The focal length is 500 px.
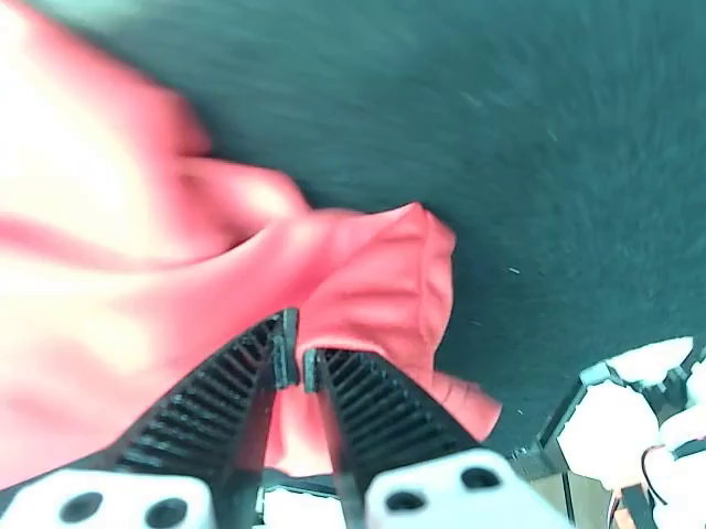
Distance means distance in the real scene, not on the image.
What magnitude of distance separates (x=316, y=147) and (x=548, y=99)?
0.067m

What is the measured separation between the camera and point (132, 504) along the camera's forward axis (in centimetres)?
7.0

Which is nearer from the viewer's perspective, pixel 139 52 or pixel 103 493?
pixel 103 493

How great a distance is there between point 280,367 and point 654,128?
129 mm

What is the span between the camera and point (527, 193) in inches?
6.72

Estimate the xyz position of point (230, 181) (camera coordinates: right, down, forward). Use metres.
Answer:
(-0.034, -0.023, 0.152)

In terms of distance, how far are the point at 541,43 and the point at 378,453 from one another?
10.8cm

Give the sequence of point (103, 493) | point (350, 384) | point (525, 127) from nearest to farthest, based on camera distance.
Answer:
point (103, 493) → point (350, 384) → point (525, 127)

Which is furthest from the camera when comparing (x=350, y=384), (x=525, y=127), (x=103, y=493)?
(x=525, y=127)

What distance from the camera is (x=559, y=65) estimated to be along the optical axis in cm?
13.3

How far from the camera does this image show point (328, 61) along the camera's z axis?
0.436 feet

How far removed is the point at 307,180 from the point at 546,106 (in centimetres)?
7.3

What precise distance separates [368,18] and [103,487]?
0.114 metres

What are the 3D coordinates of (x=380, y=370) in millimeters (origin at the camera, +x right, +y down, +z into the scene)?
(8, 24, 106)

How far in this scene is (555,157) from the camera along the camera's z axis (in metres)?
0.158

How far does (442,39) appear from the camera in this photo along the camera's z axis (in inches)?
5.07

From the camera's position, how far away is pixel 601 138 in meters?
0.152

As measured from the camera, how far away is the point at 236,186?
6.01 inches

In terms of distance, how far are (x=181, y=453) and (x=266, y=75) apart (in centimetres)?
9.7

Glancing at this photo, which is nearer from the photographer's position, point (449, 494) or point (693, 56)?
point (449, 494)

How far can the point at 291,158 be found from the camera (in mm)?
152

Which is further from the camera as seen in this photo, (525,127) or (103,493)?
(525,127)

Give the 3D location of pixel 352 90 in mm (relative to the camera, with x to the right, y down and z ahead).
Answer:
(3, -46, 138)
